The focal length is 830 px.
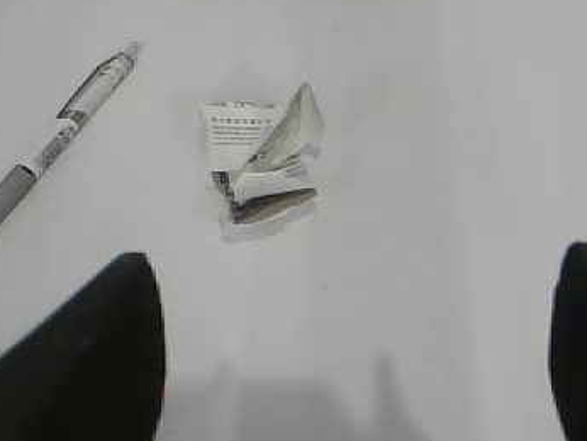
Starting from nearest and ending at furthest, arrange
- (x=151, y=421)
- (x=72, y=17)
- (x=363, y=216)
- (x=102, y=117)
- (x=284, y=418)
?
(x=151, y=421) < (x=284, y=418) < (x=363, y=216) < (x=102, y=117) < (x=72, y=17)

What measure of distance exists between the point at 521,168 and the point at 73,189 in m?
0.218

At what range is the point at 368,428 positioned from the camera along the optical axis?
1.129ft

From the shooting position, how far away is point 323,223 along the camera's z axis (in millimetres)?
395

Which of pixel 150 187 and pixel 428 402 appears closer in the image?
pixel 428 402

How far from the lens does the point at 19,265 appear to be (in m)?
0.391

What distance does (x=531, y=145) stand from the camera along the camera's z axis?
1.359 ft

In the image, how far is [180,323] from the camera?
372mm

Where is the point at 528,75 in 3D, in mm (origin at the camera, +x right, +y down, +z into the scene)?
(128, -78, 439)

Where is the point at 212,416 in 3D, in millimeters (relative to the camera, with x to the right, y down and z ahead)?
(-32, 78, 350)

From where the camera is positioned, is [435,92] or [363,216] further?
[435,92]

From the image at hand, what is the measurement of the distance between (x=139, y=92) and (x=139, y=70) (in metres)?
0.015

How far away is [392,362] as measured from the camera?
0.358 meters

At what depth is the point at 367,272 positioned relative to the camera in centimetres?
38.0

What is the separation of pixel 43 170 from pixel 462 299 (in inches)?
8.16

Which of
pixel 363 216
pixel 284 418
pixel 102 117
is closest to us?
pixel 284 418

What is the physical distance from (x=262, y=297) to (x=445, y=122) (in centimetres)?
13.3

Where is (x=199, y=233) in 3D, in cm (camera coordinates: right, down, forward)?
(-4.3, 0.6, 39.5)

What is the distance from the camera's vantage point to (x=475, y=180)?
0.404 m

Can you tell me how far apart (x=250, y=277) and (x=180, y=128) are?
95 mm

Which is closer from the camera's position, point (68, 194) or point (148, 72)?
point (68, 194)

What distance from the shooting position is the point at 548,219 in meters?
0.390
